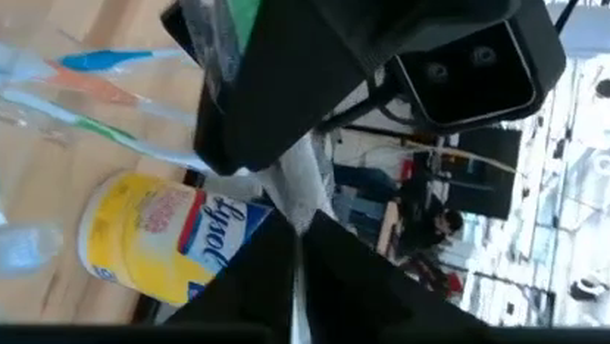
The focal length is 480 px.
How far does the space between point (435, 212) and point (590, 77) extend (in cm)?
190.1

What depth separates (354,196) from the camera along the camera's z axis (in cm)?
341.8

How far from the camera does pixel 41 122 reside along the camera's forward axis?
1.137ft

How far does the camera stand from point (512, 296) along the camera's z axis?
12.887ft

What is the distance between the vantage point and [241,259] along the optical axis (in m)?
0.08

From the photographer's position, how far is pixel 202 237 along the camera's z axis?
0.38 metres

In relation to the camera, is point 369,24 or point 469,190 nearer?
point 369,24

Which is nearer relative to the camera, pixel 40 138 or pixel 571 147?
pixel 40 138

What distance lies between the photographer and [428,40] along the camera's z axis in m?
0.13

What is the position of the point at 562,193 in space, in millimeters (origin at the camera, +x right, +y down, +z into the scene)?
(2032, 162, 4054)

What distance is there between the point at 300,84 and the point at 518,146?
12.540 feet

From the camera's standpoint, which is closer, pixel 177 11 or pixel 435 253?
pixel 177 11

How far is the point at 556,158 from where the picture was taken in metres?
4.13

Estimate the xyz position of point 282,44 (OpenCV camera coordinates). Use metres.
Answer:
(-0.005, -0.027, 0.102)

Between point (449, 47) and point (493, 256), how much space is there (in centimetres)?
415.9

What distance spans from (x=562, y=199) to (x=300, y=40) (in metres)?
4.43

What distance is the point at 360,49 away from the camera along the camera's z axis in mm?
111
